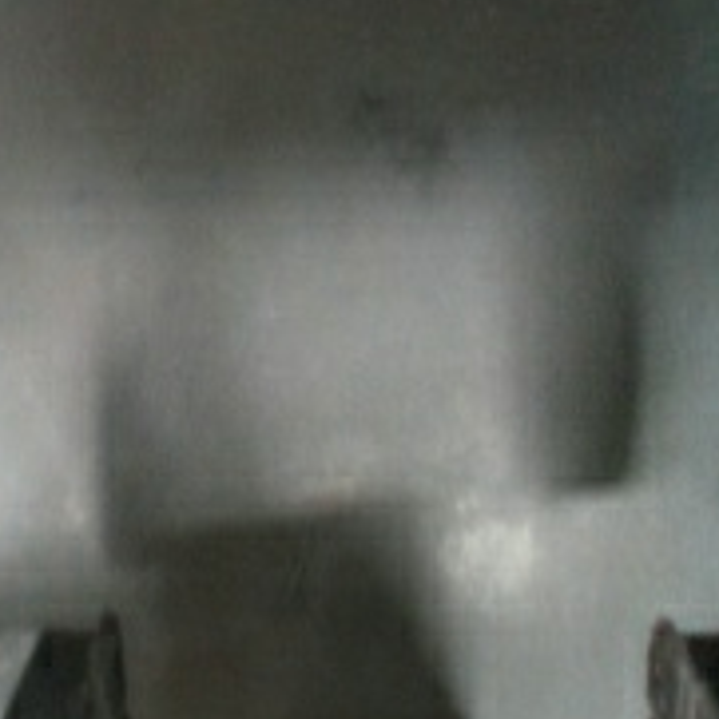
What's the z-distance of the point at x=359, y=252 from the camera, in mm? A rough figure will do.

83

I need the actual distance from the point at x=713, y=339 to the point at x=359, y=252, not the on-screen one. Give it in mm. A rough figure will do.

51

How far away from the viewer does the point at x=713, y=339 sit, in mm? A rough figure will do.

91

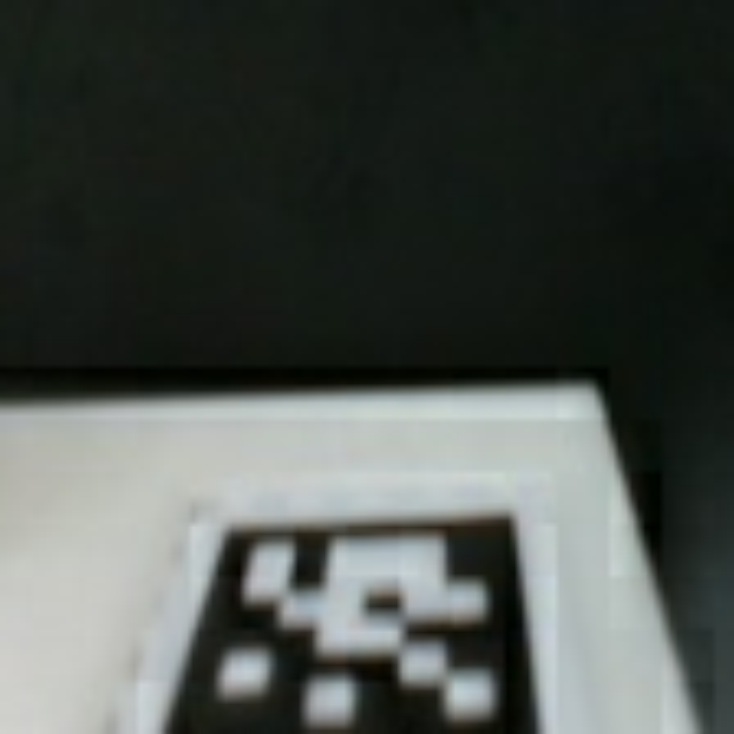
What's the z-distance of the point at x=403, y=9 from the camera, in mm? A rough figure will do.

90

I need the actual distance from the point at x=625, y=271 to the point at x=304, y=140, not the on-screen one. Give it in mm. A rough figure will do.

29

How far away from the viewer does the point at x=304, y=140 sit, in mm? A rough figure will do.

92

